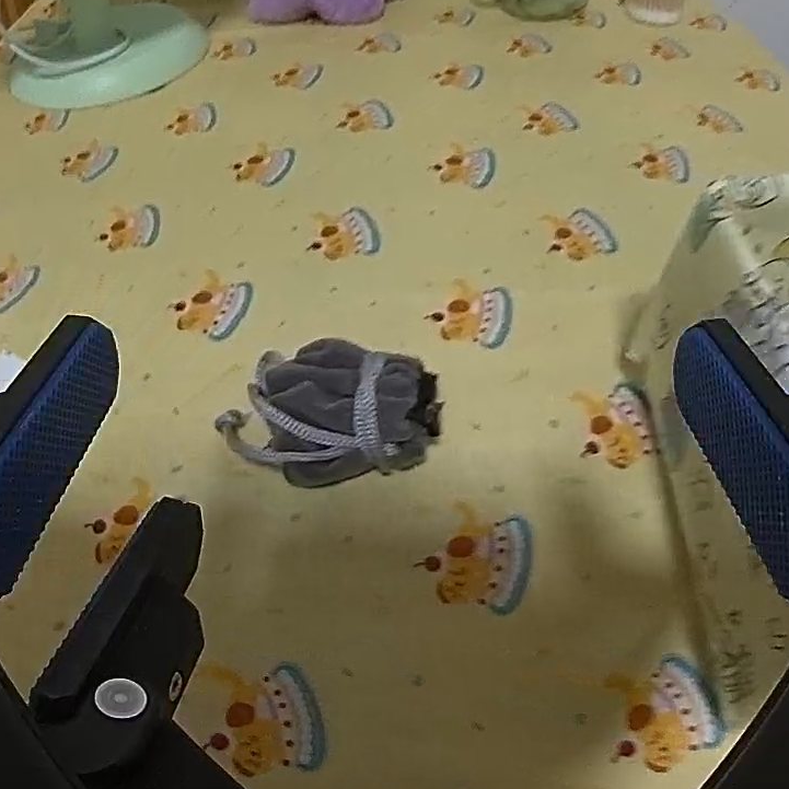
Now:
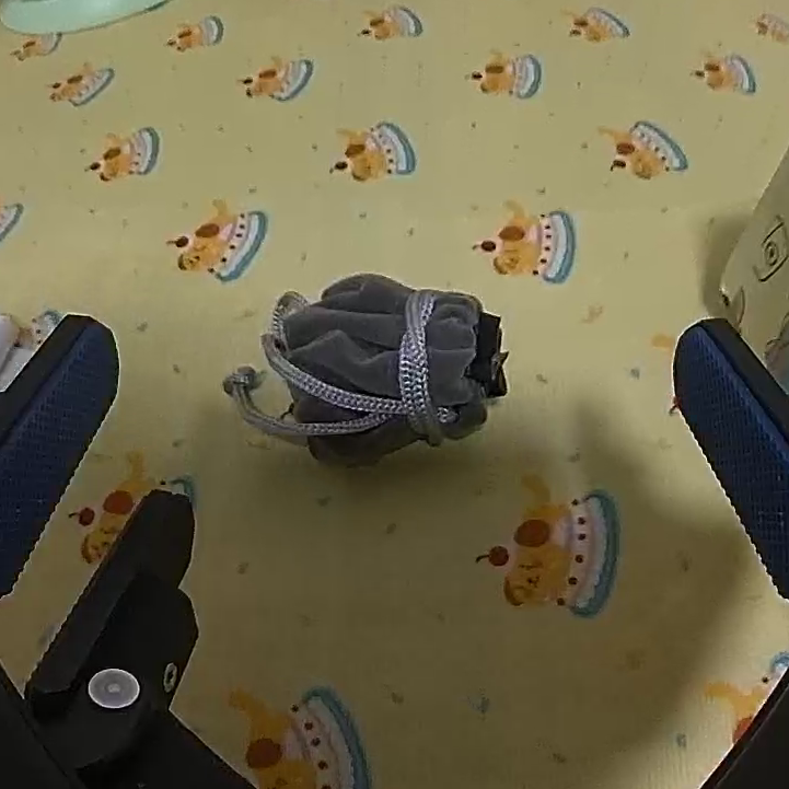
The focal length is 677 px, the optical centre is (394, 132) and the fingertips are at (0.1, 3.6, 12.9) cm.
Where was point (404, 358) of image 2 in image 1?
[359, 403]
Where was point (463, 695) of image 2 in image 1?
[401, 672]
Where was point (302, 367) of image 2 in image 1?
[279, 408]
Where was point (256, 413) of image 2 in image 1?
[242, 445]
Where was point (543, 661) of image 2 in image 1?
[467, 648]
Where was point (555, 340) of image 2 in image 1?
[488, 395]
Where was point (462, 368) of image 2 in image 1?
[403, 412]
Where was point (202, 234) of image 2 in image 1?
[197, 300]
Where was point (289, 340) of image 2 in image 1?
[269, 388]
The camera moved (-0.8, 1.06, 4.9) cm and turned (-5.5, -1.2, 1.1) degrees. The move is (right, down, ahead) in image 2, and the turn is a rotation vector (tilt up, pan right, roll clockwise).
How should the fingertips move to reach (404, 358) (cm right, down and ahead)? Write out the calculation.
Match in image 1: (359, 403)
Lens distortion: too large to triangulate
Depth by eye ≈ 16.4 cm
Right of the camera ≈ 0.3 cm
Down from the camera ≈ 5.7 cm
Offset = (right, down, depth) - fingertips = (0.3, 5.7, 16.4) - (0.1, 3.6, 12.9) = (0.2, 2.1, 3.5) cm
Between the fingers? no
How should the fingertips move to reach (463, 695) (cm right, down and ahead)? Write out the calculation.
Match in image 1: (401, 672)
Lens distortion: noticeable, but triangulation still works here
Corrected for the turn = (401, 672) rotated by (5.5, 1.2, -1.1) degrees = (423, 573)
Disparity in y = 573 - 695 = -122 px
Pixels from centre = 573 - 132 = 441 px
Depth = (focal length × move down - pixels from centre × move ahead) / disparity = (677 × 1.06 - 441 × 4.9) / (-122) = (717.62 - 2160.9) / (-122) = -1443.28 / (-122) = 11.8 cm
Right of the camera ≈ 1.6 cm
Down from the camera ≈ 13.3 cm
Offset = (right, down, depth) - fingertips = (1.6, 13.3, 11.8) - (0.1, 3.6, 12.9) = (1.5, 9.7, -1.1) cm
Between the fingers? no
